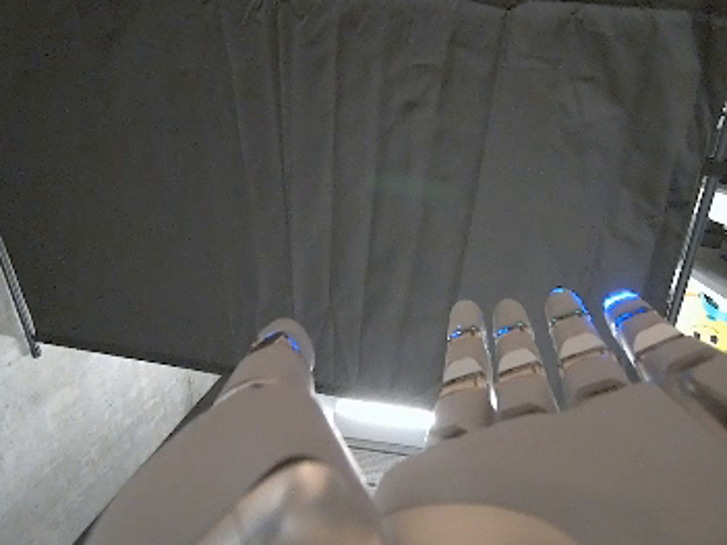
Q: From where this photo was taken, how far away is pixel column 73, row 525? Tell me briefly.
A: It's about 151.2 cm away.
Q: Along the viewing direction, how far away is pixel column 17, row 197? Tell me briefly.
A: 113.3 cm or so.
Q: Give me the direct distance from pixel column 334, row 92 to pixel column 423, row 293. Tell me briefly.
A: I get 39.7 cm.
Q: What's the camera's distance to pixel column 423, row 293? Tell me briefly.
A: The camera is 95.4 cm from pixel column 423, row 293.
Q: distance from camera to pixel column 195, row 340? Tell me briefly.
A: The camera is 115.7 cm from pixel column 195, row 340.
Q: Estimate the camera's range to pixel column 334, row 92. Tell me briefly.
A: Around 87.2 cm.
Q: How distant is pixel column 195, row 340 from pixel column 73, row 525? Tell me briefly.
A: Close to 86.2 cm.
